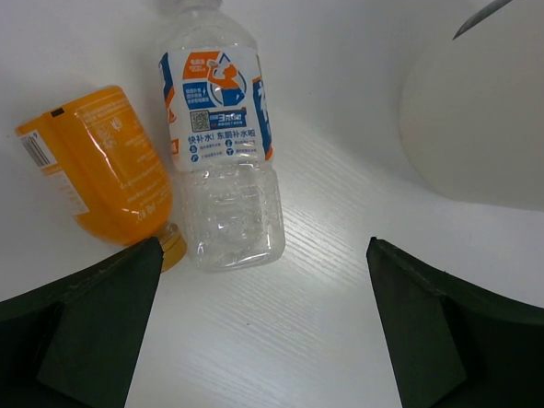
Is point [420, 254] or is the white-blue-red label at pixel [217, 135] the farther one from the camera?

point [420, 254]

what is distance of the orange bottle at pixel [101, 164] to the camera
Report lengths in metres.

about 0.197 metres

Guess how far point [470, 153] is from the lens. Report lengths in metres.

about 0.244 metres

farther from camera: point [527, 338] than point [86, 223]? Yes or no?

no

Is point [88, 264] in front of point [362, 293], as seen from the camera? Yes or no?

yes

